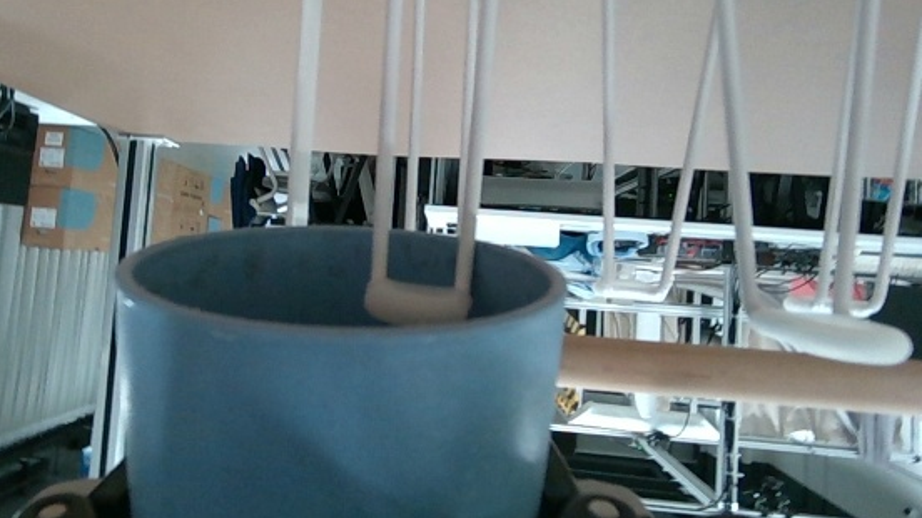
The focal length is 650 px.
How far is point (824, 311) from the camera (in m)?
0.123
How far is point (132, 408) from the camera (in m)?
0.088
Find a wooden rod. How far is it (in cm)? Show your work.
Location: (737, 376)
Edge pixels: (740, 400), (743, 350)
Size in pixels = √((743 − 740)² + (400 − 350)²) = 50 px
Physical size ≈ 1.3 cm
Distance = focal length × physical size ÷ size in pixels = 650 × 1.3 ÷ 50 = 16.9 cm
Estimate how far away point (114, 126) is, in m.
0.818
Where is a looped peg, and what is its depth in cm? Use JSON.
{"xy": [420, 294], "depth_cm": 12.9}
